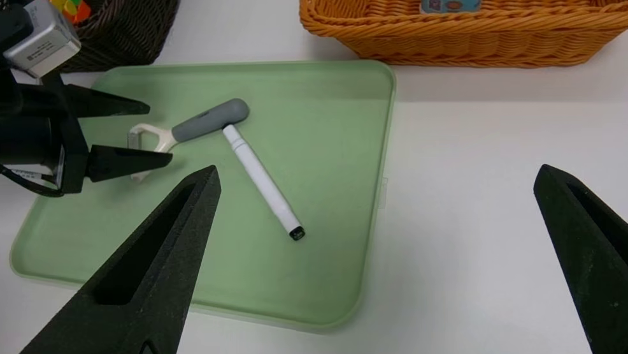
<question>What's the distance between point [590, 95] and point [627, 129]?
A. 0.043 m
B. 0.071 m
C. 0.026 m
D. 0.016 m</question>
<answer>A.</answer>
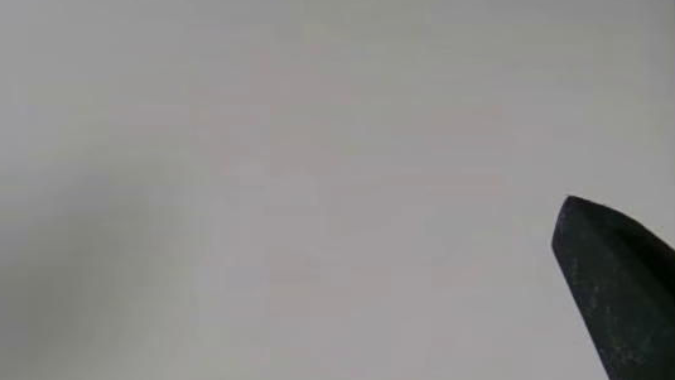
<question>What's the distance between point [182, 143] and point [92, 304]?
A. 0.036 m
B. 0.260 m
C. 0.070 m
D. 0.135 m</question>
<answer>C.</answer>
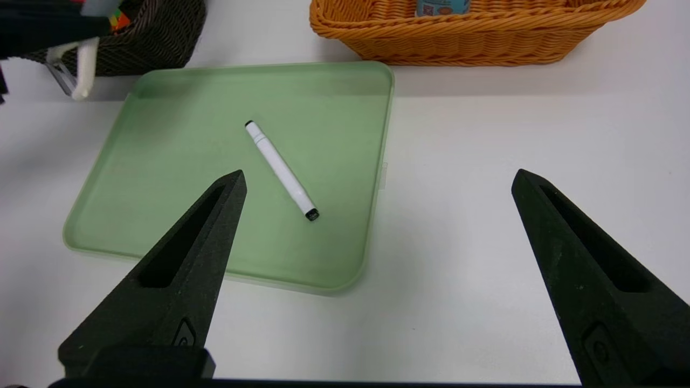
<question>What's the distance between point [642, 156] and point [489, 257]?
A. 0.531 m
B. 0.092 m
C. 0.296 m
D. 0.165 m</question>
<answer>D.</answer>
